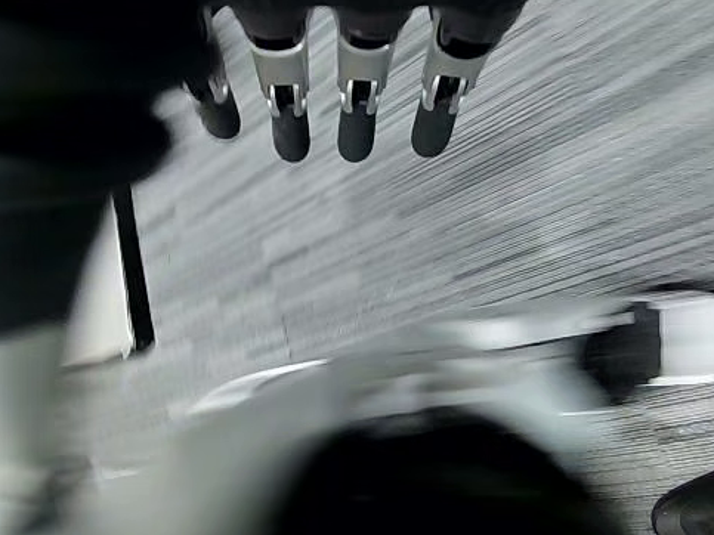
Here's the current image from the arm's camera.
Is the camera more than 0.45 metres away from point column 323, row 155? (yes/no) yes
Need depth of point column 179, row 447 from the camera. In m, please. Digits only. 0.18
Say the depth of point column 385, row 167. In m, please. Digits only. 1.00
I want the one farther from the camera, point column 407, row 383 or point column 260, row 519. point column 407, row 383
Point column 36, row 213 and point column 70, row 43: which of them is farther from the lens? point column 36, row 213
